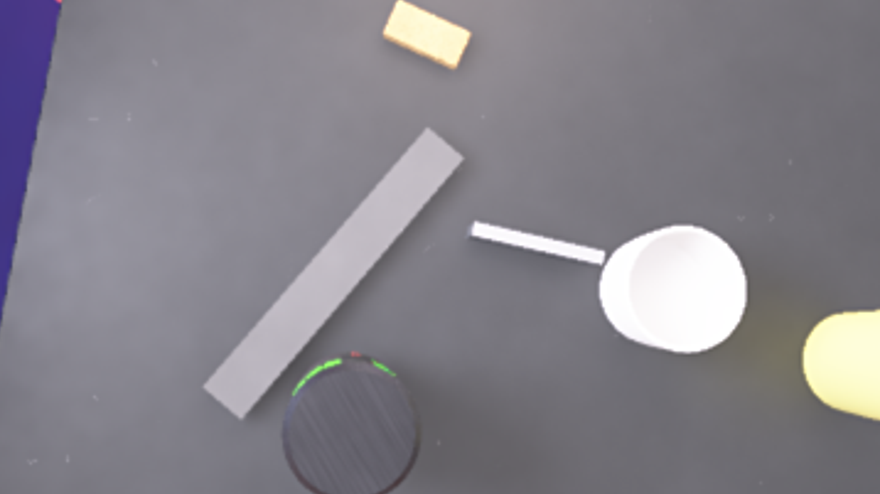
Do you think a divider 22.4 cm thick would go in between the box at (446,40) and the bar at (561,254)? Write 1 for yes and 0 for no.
0

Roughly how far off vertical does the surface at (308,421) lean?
Approx. 90 degrees.

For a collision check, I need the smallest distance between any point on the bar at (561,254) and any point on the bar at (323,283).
Approx. 3.3 cm.

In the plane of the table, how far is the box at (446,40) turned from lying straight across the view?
Approx. 23 degrees.

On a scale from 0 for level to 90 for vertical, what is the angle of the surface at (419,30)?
Approx. 1 degree.

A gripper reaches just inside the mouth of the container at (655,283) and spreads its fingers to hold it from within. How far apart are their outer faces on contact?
Approx. 7.6 cm.

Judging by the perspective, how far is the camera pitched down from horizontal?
Approx. 80 degrees.

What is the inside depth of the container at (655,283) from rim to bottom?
Approx. 4.4 cm.

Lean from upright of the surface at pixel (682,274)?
Approx. 89 degrees.

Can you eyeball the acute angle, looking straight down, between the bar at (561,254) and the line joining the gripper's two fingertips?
Approx. 13 degrees.

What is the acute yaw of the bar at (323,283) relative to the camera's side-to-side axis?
Approx. 50 degrees.

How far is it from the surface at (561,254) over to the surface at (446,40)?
Approx. 16.9 cm.

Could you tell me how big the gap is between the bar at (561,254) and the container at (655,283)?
Approx. 0.9 cm.

